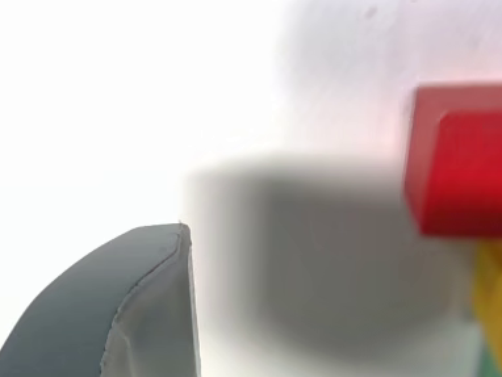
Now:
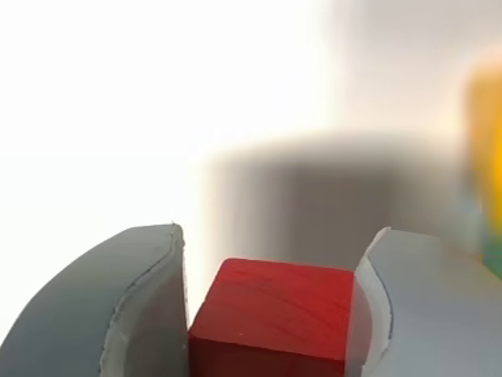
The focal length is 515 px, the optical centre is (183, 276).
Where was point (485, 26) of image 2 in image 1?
hidden
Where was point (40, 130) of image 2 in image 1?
[69, 232]
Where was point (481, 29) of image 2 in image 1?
hidden
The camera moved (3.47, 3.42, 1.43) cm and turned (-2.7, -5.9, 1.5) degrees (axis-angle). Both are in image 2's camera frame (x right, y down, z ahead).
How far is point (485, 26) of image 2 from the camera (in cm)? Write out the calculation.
Same point in image 1: hidden, so can't triangulate
Depth ≈ 16.2 cm
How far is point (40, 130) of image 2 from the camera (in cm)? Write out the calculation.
Same point in image 1: (69, 232)
Lens distortion: small
Without the rotation = (69, 232) rotated by (2.7, 5.9, -1.5) degrees = (122, 211)
Disparity in x = 122 - 40 = 82 px
Pixels from centre = 122 - 183 = -61 px
Depth = (focal length · move right - pixels from centre · move ahead) / disparity = (515 · 3.47 - (-61) · 1.43) / 82 = (1787.05 - (-87.23)) / 82 = 1874.28 / 82 = 22.9 cm
